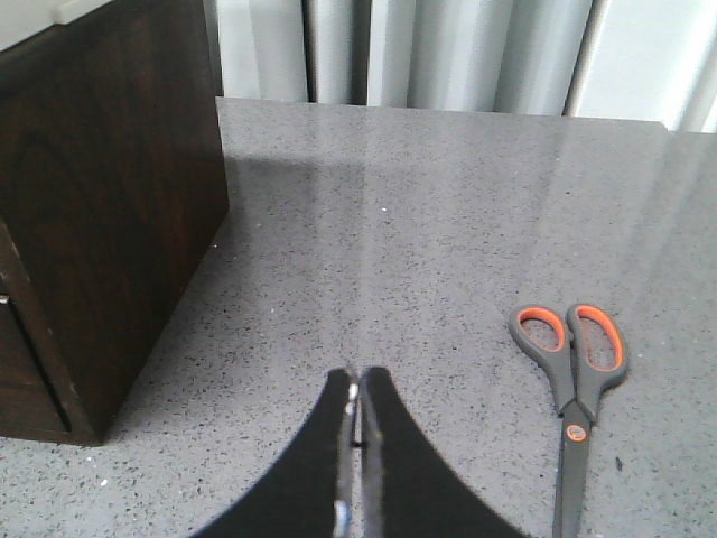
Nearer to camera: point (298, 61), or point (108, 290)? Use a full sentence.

Comparing point (298, 61) and point (108, 290), the smaller distance from the camera belongs to point (108, 290).

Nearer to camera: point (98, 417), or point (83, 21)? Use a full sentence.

Comparing point (98, 417) and point (83, 21), the smaller distance from the camera belongs to point (83, 21).

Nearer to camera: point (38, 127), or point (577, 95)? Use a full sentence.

Comparing point (38, 127) and point (577, 95), the smaller distance from the camera belongs to point (38, 127).

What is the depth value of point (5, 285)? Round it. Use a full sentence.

The camera sees point (5, 285) at a depth of 23 cm.

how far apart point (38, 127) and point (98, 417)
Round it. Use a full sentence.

Point (38, 127) and point (98, 417) sit about 16 cm from each other.

